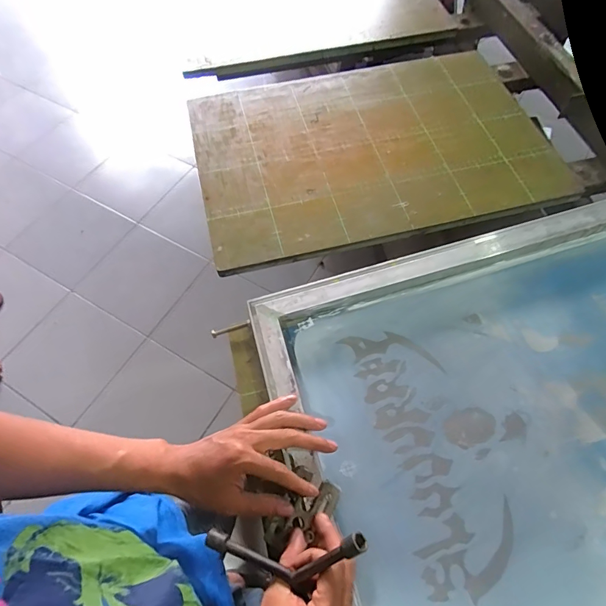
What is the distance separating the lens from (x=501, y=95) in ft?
2.526

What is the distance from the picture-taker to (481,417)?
0.468 meters

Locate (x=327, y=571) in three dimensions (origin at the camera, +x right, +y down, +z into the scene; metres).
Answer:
(0.020, 0.221, 0.335)

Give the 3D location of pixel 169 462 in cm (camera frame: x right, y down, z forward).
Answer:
(-13.3, 15.9, 40.6)

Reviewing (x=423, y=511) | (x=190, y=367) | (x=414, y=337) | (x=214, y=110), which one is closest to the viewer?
(x=423, y=511)

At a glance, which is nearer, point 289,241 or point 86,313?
point 289,241

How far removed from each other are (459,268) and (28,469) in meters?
0.530

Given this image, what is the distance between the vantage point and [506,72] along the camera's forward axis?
820mm

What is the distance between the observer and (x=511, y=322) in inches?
20.34

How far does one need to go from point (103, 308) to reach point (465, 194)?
4.780ft

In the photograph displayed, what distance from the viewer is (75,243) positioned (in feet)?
5.749

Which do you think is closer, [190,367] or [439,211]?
[439,211]

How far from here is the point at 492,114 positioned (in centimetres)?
73.3

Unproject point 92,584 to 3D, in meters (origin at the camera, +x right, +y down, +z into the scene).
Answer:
(-0.137, 0.183, 0.264)

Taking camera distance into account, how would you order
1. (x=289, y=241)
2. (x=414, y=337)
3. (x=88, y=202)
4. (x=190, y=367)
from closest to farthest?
(x=414, y=337) < (x=289, y=241) < (x=190, y=367) < (x=88, y=202)

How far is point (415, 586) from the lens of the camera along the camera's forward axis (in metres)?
0.403

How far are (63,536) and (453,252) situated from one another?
506mm

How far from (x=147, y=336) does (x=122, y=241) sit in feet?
1.575

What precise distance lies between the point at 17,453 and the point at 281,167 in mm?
531

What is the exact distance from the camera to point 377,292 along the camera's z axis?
0.549 meters

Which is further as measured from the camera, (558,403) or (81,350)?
(81,350)

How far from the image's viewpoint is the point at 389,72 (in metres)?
0.796

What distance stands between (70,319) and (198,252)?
56.3 centimetres
